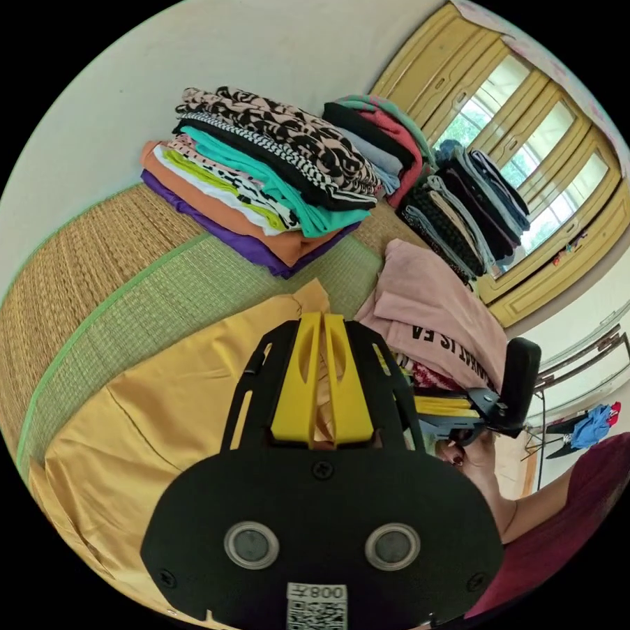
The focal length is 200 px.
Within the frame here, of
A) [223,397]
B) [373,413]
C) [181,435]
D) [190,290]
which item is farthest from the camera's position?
[190,290]

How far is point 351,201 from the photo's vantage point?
0.330 metres

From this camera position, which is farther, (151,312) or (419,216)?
(419,216)

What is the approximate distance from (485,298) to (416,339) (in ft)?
4.712

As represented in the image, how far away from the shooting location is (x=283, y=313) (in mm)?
296

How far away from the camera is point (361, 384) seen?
0.077 m

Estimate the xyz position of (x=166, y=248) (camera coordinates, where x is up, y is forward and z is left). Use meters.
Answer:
(0.118, 0.277, 0.262)

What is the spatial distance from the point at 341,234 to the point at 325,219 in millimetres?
217

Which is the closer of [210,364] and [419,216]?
[210,364]

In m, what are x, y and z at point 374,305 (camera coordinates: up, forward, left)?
(0.018, 0.370, -0.115)

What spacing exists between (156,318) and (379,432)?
29.9cm

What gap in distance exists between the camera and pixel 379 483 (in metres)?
0.040

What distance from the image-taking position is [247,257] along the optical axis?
1.075ft

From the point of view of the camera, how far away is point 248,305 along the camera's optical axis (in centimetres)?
29.3

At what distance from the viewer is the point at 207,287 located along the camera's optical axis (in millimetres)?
278

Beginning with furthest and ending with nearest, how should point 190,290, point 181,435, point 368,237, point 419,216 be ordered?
point 419,216 → point 368,237 → point 190,290 → point 181,435

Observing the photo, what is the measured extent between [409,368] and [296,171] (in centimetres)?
33.1

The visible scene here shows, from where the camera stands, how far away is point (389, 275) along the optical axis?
40.6 centimetres

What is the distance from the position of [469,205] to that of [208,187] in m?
0.875

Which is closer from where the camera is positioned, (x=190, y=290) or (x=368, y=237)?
(x=190, y=290)

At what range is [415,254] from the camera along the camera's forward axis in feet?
1.426

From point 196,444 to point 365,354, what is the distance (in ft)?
0.731

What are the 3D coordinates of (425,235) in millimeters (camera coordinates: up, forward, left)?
(332, 696, -453)
